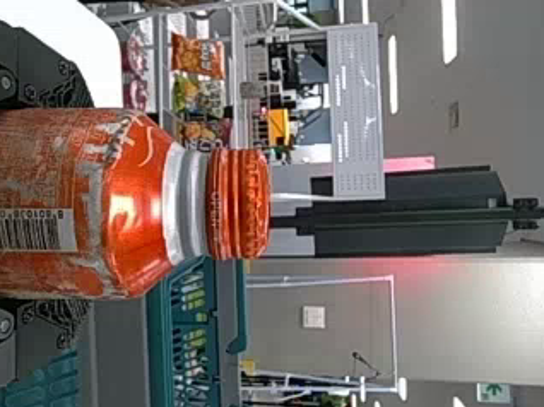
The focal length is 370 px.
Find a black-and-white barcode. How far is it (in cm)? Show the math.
Position in the image: (17, 221)
Endpoints: (16, 209), (16, 250)
Apparent size = 250 - 209 = 41 px
Physical size ≈ 1.3 cm
Distance from the camera = focal length × physical size / apparent size = 370 × 1.3 / 41 = 11.7 cm
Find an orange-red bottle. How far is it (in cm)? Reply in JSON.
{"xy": [74, 204], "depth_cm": 10.8}
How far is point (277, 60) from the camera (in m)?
8.602
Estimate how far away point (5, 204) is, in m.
0.111
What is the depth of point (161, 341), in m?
0.231
